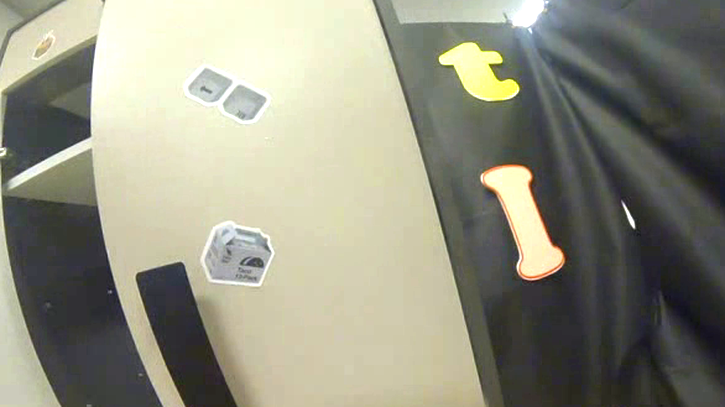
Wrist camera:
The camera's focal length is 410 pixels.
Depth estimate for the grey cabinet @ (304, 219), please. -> 306 mm
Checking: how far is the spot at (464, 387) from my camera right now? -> 313 mm
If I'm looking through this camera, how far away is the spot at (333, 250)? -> 307 mm
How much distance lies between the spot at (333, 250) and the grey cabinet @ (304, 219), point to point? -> 35 mm
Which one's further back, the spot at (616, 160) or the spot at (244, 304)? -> the spot at (616, 160)
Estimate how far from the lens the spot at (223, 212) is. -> 292 mm
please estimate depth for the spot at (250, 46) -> 316 mm
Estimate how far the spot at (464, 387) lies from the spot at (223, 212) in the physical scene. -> 270 mm
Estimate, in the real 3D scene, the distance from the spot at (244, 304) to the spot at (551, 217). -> 837 mm
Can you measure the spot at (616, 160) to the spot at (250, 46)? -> 967 mm
